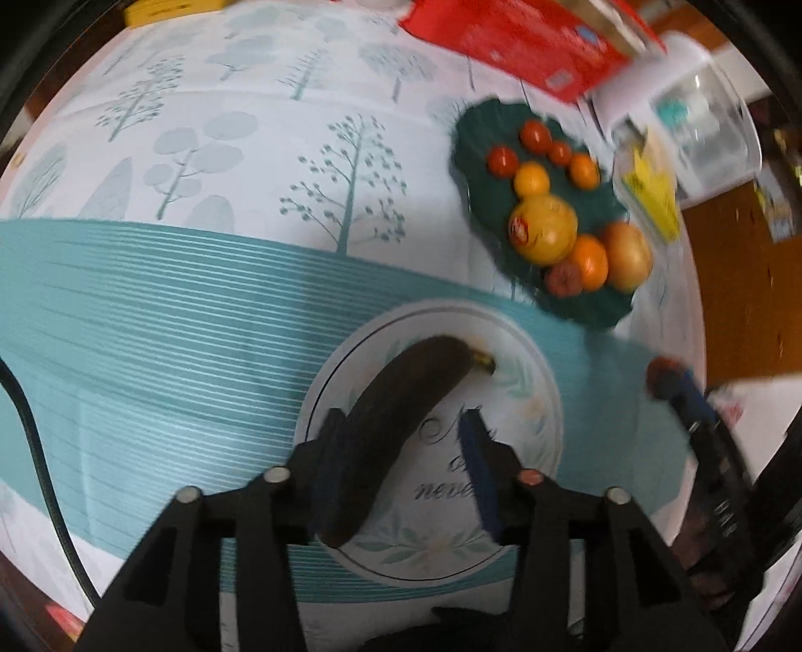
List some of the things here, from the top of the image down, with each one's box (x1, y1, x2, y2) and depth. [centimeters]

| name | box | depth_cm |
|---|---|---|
| dark green leaf-shaped plate | [453, 99, 632, 328] | 22.0 |
| red cherry tomato | [519, 120, 552, 155] | 22.9 |
| red cherry tomato | [548, 141, 573, 167] | 24.4 |
| red cherry tomato | [487, 146, 519, 178] | 20.8 |
| orange fruit | [568, 153, 600, 191] | 24.2 |
| yellow round fruit | [513, 161, 550, 199] | 20.6 |
| yellow round fruit | [508, 194, 578, 266] | 17.9 |
| orange fruit | [567, 234, 609, 292] | 20.9 |
| white round plate | [295, 300, 563, 586] | 17.6 |

